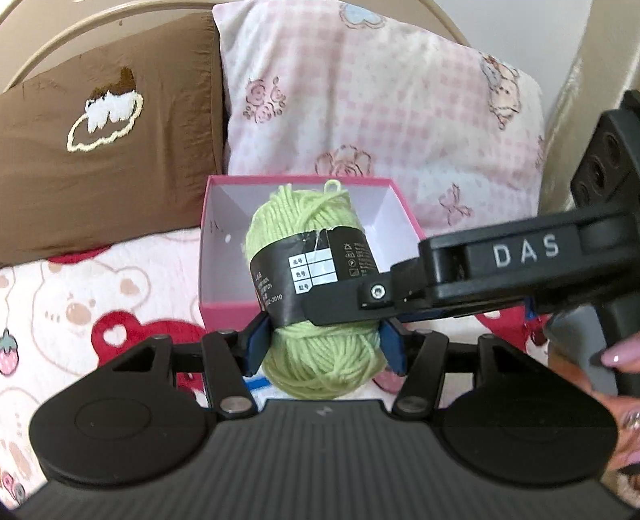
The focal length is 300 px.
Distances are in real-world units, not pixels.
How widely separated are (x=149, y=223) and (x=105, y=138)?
15.6 centimetres

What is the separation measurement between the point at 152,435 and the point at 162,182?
1.387ft

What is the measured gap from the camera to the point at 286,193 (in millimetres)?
156

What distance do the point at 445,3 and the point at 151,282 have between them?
707 millimetres

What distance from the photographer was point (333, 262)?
139 mm

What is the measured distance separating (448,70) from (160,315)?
58.0 centimetres

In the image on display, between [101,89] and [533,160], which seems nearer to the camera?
[101,89]

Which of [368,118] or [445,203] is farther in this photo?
[445,203]

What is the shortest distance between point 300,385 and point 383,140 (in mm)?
421

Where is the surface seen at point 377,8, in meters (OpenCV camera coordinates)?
(0.094, -0.409, 0.358)

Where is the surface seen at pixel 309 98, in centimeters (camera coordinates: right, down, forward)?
(-1.6, -23.6, 39.8)

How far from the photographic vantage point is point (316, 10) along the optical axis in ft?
1.069

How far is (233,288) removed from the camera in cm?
41.5

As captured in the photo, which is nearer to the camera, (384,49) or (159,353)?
(159,353)

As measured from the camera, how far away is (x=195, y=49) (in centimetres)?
34.6

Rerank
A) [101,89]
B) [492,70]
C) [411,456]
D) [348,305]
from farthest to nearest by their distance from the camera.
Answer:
1. [492,70]
2. [101,89]
3. [348,305]
4. [411,456]

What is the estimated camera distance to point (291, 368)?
0.136 m

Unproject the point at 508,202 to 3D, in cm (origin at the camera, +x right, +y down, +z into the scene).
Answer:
(36.9, -10.8, 50.0)

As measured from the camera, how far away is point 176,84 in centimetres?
35.1

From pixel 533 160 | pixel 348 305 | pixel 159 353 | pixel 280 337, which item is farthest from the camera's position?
pixel 533 160

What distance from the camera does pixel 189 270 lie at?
41.6 centimetres

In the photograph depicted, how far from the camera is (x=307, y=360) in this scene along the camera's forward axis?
0.432ft

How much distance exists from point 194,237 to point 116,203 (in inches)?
5.56
